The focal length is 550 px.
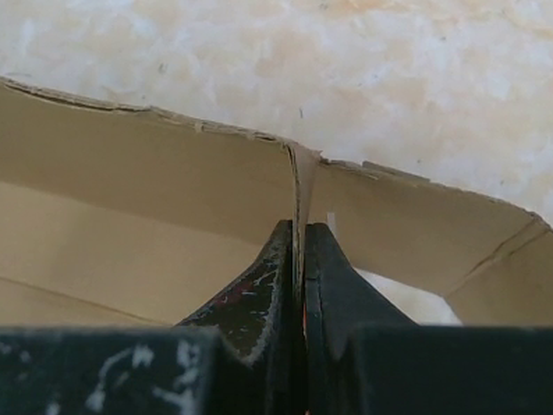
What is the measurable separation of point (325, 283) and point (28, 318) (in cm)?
30.8

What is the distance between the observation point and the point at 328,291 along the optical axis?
0.317ft

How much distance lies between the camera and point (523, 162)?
1.090 feet

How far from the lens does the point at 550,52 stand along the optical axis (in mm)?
345

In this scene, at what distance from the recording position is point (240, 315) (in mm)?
86

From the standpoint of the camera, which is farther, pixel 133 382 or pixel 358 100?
pixel 358 100

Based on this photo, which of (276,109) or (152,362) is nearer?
(152,362)

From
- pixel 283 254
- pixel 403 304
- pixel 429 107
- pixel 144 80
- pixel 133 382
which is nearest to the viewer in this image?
pixel 133 382

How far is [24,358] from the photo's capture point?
3.5 cm

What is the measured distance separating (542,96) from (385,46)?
0.109m

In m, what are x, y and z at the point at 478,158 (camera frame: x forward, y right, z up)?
(0.337, 0.128, 0.031)

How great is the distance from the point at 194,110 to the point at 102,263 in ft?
0.381

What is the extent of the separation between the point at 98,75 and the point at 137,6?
60 mm

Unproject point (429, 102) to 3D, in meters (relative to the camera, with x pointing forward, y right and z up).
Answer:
(0.350, 0.101, 0.069)

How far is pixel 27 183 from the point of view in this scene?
1.185ft

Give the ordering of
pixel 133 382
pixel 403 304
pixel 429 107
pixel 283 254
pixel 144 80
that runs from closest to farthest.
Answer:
pixel 133 382, pixel 283 254, pixel 403 304, pixel 429 107, pixel 144 80

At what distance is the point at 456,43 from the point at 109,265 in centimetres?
27.1

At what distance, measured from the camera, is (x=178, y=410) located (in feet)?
0.107

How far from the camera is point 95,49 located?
39.5 cm

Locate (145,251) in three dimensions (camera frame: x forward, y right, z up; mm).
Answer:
(354, -82, -27)

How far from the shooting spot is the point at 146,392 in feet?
0.109

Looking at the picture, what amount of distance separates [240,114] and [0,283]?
188mm

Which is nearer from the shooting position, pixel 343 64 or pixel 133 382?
pixel 133 382
